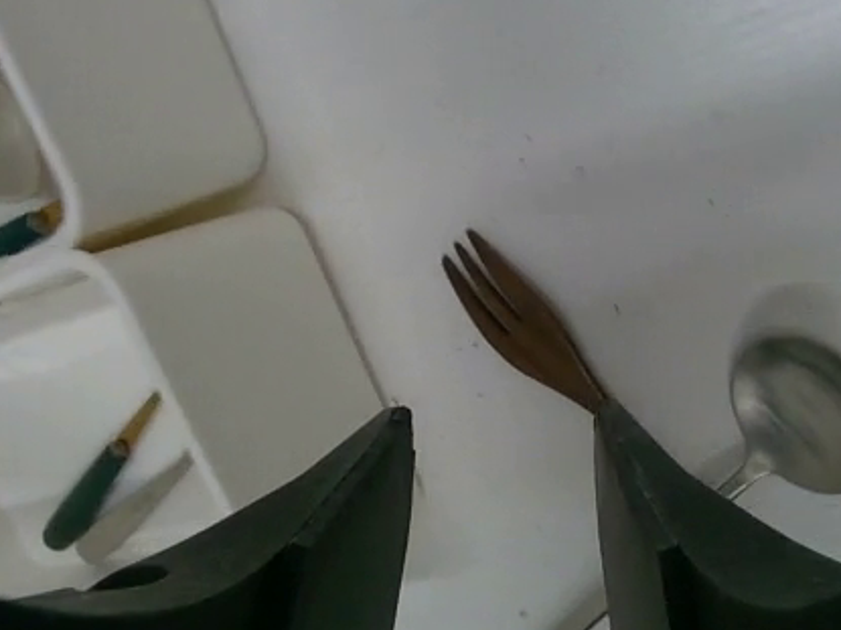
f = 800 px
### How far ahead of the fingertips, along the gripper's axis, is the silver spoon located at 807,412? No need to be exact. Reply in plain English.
The forward offset of the silver spoon located at 807,412 from the gripper's fingertips along the gripper's axis is 5 centimetres.

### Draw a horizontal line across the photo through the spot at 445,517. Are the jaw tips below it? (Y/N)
N.

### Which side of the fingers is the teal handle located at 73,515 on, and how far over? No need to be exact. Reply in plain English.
The horizontal offset in the image from the tool tip to the teal handle located at 73,515 is 20 centimetres to the left.

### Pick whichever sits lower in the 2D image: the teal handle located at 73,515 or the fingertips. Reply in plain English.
The teal handle located at 73,515 is lower in the 2D image.

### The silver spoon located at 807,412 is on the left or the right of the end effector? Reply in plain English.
From the hand's current position, the silver spoon located at 807,412 is to the right.

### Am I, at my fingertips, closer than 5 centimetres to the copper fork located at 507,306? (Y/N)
N.

